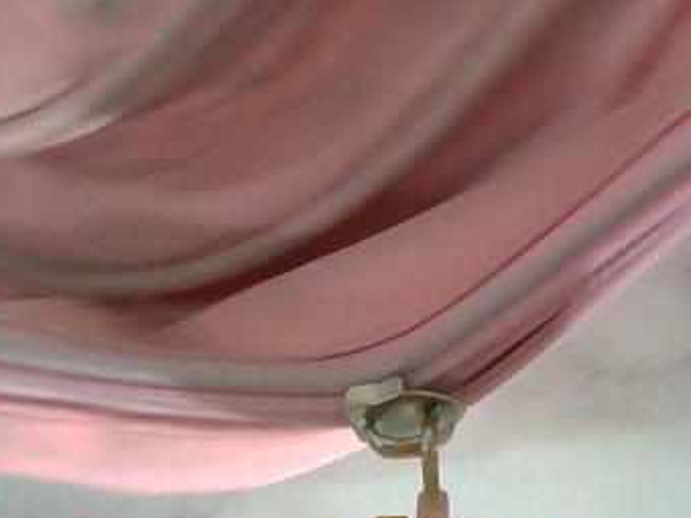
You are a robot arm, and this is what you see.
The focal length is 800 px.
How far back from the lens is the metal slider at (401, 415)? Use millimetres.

116 mm

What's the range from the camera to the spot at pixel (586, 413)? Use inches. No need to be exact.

6 in

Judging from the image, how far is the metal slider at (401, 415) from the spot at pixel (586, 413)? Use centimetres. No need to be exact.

6 cm

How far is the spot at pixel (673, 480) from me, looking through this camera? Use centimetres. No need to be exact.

15 cm

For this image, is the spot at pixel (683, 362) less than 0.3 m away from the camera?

yes

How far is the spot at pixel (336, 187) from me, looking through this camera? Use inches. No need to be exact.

6 in

